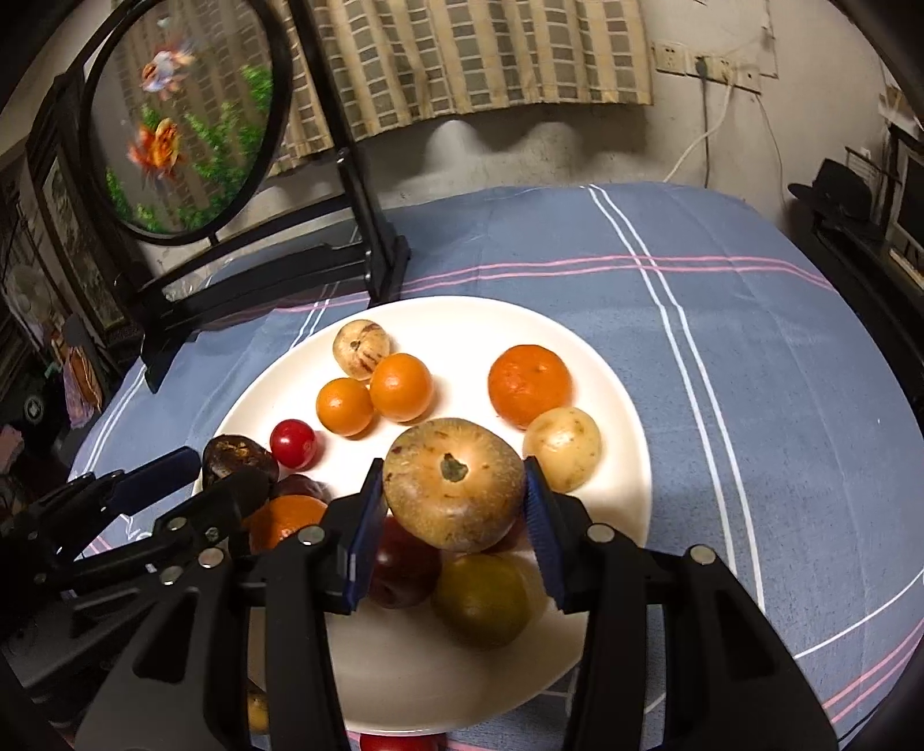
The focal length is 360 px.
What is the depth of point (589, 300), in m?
0.24
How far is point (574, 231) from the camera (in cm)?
30.1
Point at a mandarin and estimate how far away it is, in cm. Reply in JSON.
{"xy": [527, 382], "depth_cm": 17.0}
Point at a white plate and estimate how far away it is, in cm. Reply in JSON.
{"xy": [402, 673], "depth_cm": 11.2}
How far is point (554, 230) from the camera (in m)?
0.31
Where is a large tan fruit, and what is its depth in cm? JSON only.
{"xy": [454, 478], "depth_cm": 10.1}
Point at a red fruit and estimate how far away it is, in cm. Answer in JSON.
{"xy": [293, 442], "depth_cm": 18.8}
